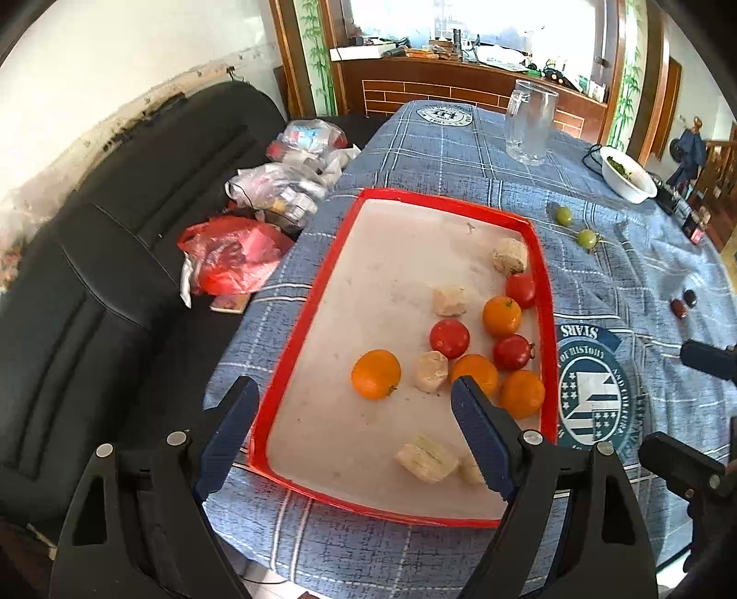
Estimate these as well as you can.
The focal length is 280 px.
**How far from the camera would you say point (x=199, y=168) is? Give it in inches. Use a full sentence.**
Point (x=199, y=168) is at a depth of 30.1 inches.

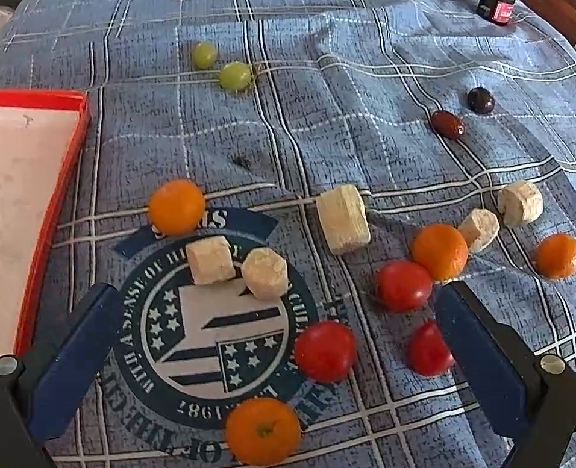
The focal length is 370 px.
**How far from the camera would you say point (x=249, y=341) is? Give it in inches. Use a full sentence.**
Point (x=249, y=341) is at a depth of 8.0 inches.

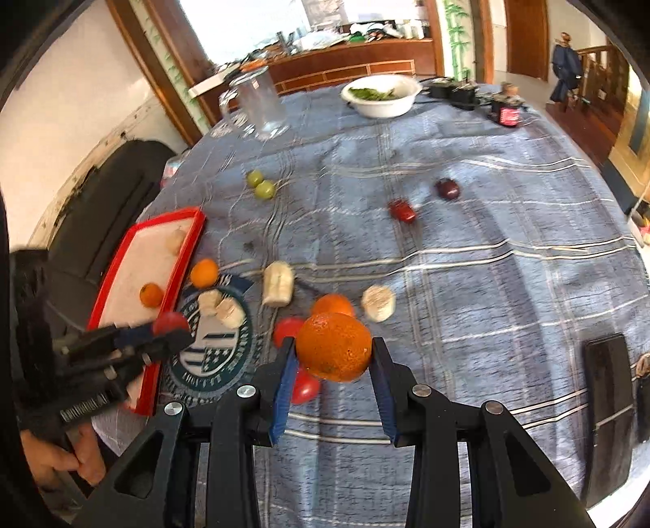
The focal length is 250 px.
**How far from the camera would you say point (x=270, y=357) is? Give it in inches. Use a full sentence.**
Point (x=270, y=357) is at a depth of 8.3 inches.

